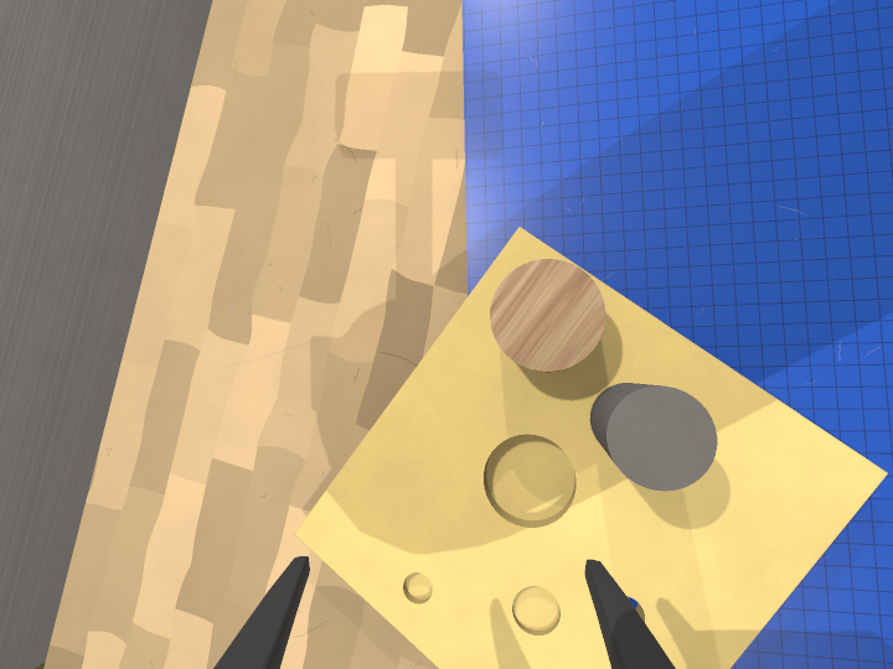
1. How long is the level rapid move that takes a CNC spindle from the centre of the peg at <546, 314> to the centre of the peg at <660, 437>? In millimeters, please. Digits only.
56
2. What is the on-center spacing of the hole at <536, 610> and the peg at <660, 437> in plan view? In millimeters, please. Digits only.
94
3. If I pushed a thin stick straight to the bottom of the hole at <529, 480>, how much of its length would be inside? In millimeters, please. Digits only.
12
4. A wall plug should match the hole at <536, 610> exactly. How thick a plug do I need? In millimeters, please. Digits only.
21
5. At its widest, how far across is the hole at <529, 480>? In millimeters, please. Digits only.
42
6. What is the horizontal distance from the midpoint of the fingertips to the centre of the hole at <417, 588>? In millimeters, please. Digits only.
65
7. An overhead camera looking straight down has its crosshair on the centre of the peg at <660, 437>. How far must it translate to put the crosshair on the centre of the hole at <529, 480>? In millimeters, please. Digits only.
52
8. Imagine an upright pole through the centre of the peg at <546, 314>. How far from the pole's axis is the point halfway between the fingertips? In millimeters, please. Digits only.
74
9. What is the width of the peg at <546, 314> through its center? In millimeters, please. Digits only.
45
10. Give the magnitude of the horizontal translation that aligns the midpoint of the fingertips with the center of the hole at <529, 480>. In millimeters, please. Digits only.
15
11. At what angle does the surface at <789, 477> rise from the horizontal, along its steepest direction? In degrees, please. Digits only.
0
